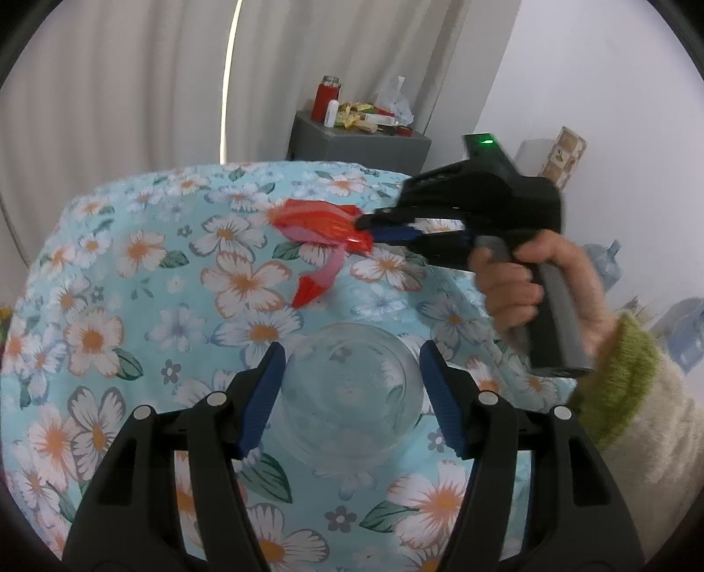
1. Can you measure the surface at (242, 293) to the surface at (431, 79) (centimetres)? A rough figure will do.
145 centimetres
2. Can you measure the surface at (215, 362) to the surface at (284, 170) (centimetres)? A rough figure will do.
29 centimetres
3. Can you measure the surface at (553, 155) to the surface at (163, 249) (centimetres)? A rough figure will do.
156 centimetres
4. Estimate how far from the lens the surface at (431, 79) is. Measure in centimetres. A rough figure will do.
Roughly 108 centimetres from the viewpoint.
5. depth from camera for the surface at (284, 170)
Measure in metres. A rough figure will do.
It's about 0.35 metres away.
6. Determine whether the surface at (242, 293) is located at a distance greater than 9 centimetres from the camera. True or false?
true
